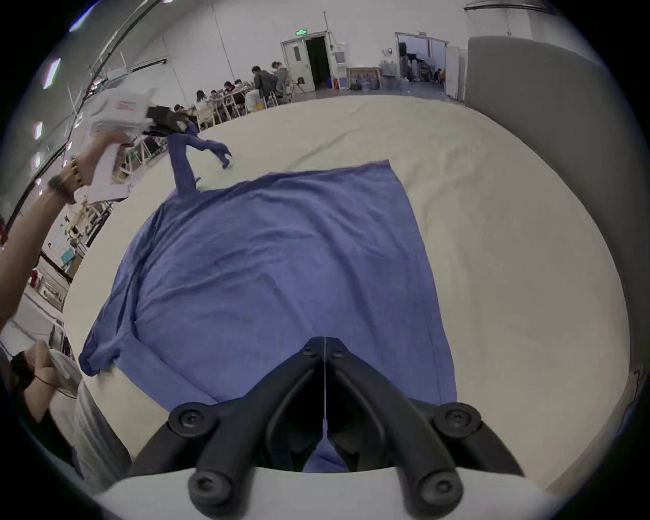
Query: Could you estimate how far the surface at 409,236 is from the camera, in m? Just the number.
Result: 0.20
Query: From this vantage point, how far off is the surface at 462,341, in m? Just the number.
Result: 0.13
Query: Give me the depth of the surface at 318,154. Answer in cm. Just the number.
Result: 35
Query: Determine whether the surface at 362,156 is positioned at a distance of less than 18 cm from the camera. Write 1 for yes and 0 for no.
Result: 0
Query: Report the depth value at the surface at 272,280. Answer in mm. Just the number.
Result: 192
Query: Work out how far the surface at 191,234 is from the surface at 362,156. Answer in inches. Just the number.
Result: 13
